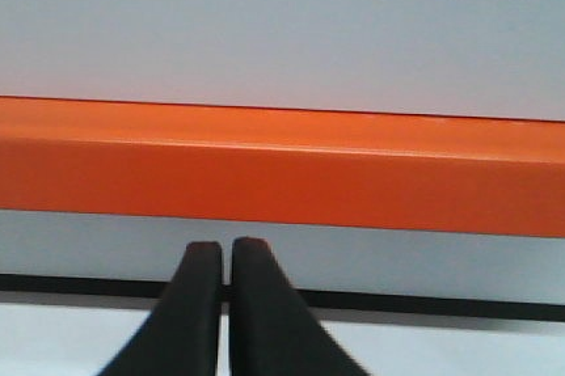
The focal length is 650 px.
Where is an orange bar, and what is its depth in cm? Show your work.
Pixel: (559, 180)
Edges: (219, 218), (224, 108)
Size in pixels = sqrt((224 - 219)**2 + (218 - 108)**2) = 110 px
Real size ~ 3.3 cm
Depth = focal length * real size / size in pixels = 650 * 3.3 / 110 = 19.5 cm
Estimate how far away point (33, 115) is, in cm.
19.1
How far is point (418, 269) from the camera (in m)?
0.218
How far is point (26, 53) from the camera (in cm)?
19.1
